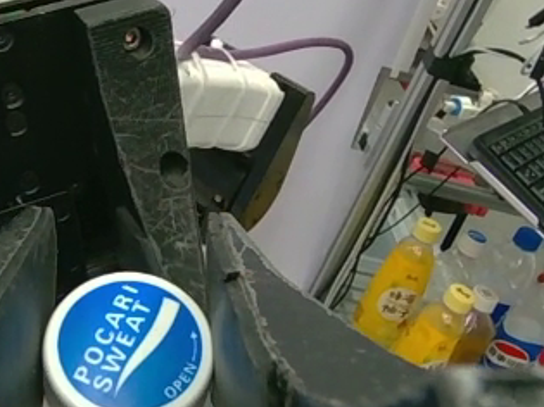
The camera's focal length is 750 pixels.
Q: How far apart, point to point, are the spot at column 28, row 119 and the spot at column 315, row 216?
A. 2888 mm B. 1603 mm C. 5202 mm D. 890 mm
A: D. 890 mm
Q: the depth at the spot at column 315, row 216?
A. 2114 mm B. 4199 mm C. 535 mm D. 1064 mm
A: D. 1064 mm
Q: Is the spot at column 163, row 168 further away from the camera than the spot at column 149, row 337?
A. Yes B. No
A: A. Yes
